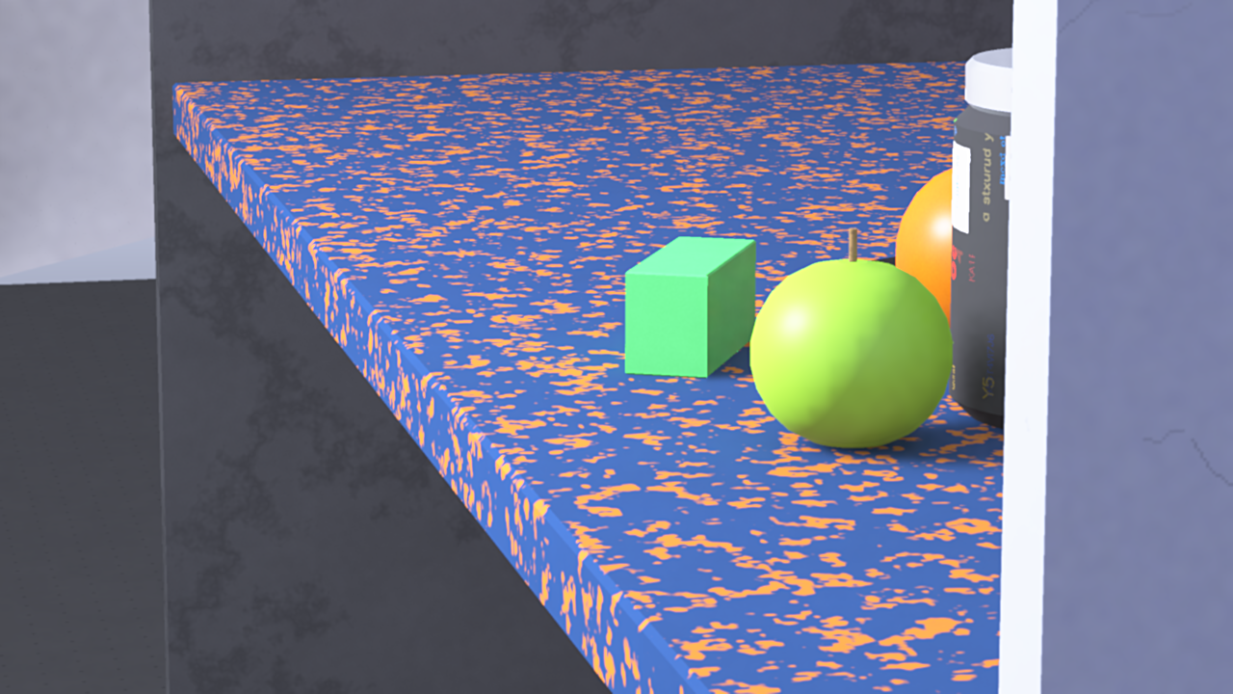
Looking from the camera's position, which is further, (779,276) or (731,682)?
(779,276)

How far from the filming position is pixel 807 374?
1067 millimetres

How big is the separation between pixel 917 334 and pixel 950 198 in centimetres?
16.3

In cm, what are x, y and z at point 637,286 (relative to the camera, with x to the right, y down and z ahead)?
(0.7, -2.0, 119.4)

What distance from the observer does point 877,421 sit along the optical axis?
107.1 cm

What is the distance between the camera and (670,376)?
119.8 centimetres

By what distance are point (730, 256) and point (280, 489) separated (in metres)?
0.854

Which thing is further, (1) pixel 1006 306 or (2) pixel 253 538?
(2) pixel 253 538

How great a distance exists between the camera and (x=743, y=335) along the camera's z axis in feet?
4.082

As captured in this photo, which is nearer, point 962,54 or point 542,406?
point 542,406

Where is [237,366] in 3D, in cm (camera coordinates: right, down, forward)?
(-21.4, 1.1, 201.8)

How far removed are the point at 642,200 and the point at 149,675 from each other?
2.003m

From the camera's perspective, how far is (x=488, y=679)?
2087 mm

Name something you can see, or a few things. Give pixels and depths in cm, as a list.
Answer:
- block (690, 306): 119.1 cm

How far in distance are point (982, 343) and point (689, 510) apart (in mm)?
143

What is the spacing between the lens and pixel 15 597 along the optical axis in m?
3.763

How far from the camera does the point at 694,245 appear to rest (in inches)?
49.04

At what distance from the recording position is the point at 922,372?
107.0 centimetres
